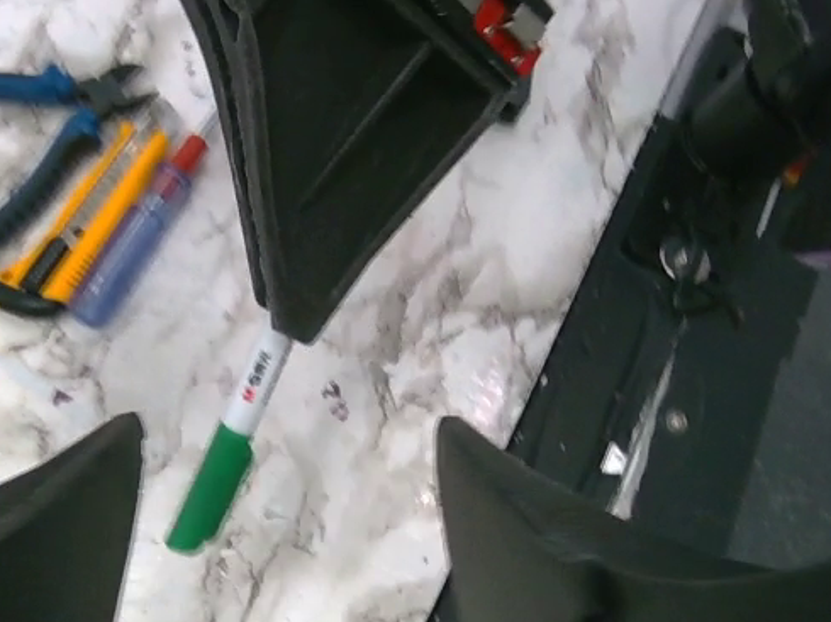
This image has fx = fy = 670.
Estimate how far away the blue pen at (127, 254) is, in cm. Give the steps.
Physical size ≈ 11.9 cm
Opposite edges: (83, 323), (202, 140)
Size in pixels = sqrt((202 - 83)^2 + (323 - 140)^2) = 218 px
Distance from the camera = focal length * physical size / size in pixels = 670 * 11.9 / 218 = 36.6 cm
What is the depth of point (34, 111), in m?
0.377
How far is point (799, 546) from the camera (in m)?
0.345
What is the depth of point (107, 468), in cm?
12.1
